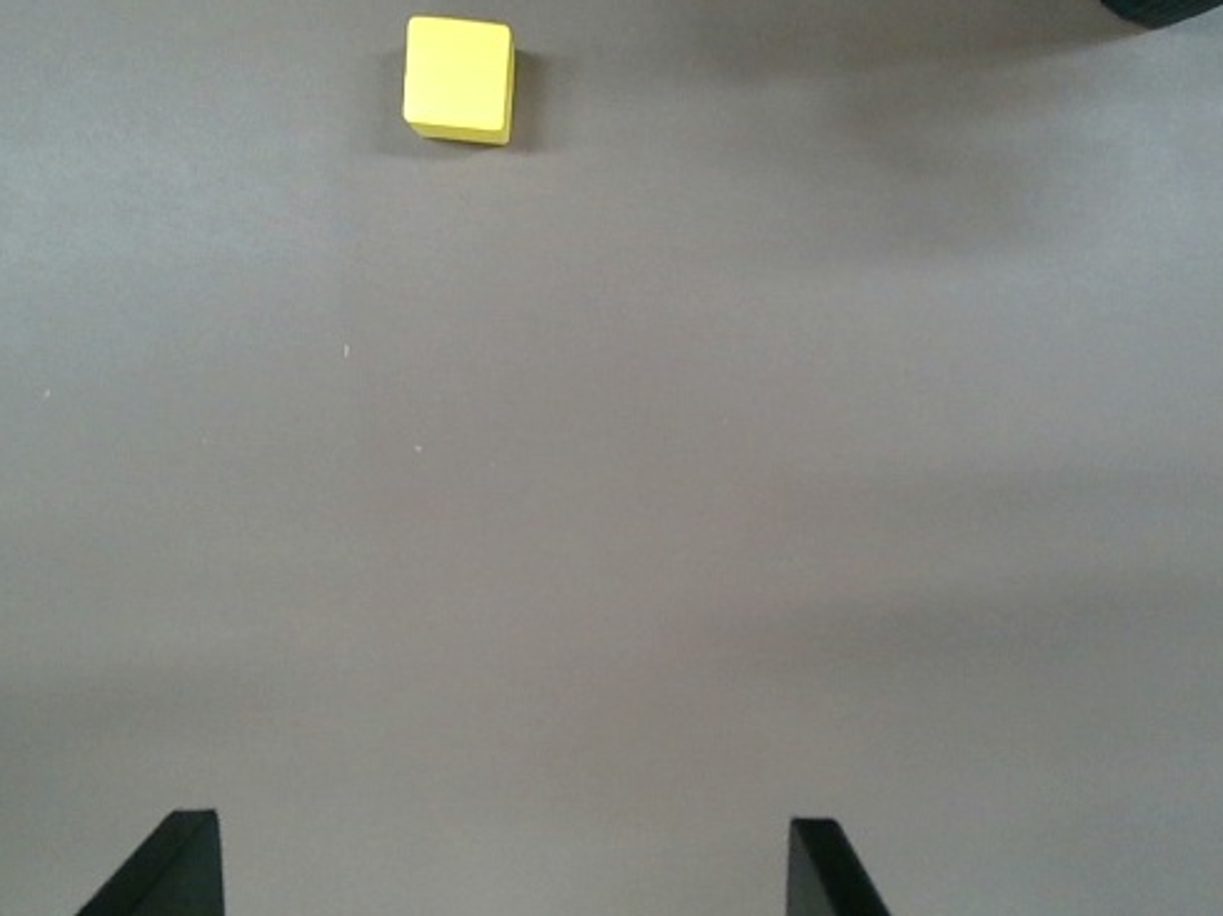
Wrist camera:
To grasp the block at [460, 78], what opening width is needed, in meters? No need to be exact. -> ~0.05 meters.
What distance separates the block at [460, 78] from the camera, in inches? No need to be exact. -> ~19 inches.
